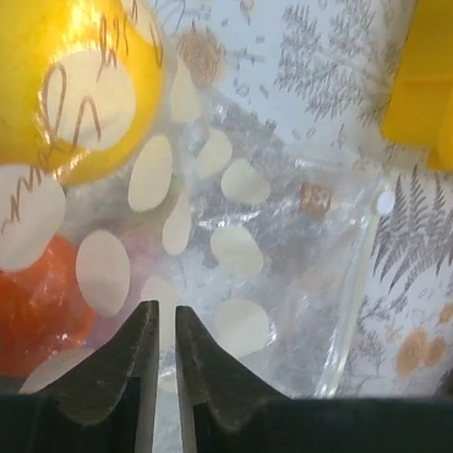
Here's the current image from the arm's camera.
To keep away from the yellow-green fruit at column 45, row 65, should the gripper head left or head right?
right
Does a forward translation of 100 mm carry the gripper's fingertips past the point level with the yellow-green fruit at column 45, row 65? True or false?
true
